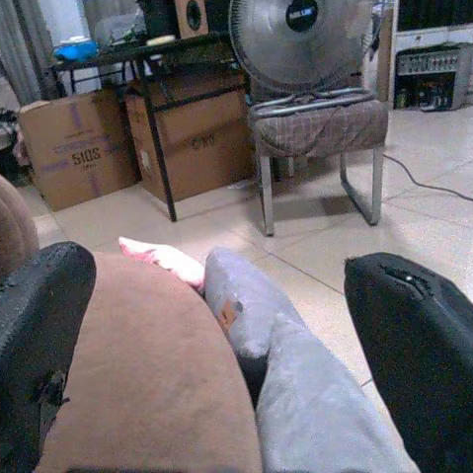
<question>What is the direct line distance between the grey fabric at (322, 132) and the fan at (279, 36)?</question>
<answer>33 centimetres</answer>
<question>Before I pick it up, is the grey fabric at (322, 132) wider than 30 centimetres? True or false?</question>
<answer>false</answer>
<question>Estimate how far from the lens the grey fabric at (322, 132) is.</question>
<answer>124 centimetres</answer>
